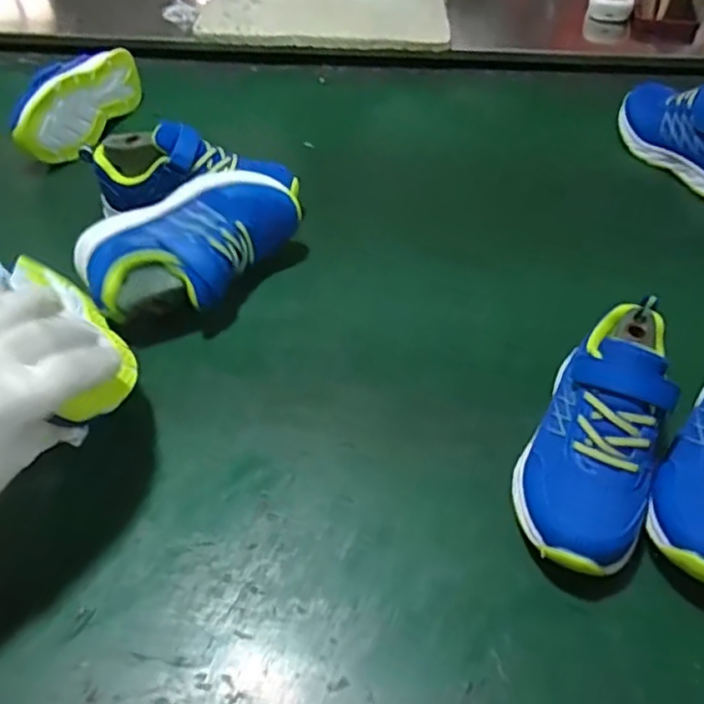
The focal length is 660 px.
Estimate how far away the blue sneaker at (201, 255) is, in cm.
52.2
